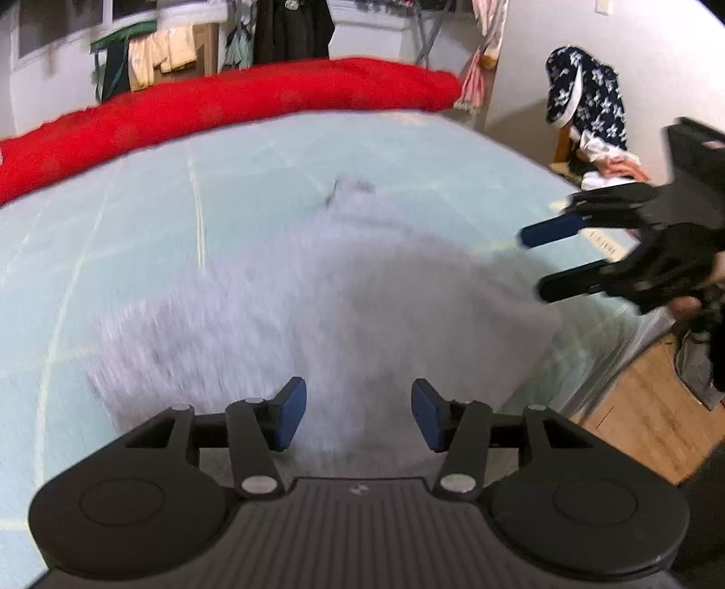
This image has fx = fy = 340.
In the real scene, the point at (517, 45) and the point at (272, 42) are separated by 51.8 inches, point to point.
Between the point at (409, 171) and the point at (514, 160), the object deeper in the scene is the point at (514, 160).
Looking through the camera, the point at (414, 27) is about 76.0 inches away.
The point at (311, 166) is at a depth of 18.2 inches.
Measured from the camera, the point at (272, 42) is 46.2 inches away.
From the viewpoint of this photo, the point at (517, 45) is 51.0 inches away.
